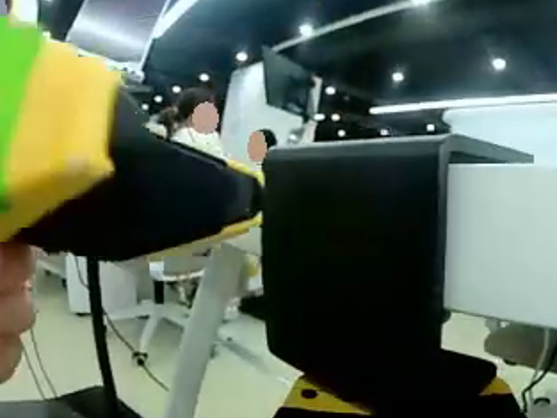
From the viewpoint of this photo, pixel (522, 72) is 378 cm away.
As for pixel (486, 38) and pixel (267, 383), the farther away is pixel (486, 38).
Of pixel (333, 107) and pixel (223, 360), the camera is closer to pixel (223, 360).
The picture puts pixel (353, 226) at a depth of 7 cm.
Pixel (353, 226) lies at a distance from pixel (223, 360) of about 168 cm.
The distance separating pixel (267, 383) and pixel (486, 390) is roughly 148 cm.
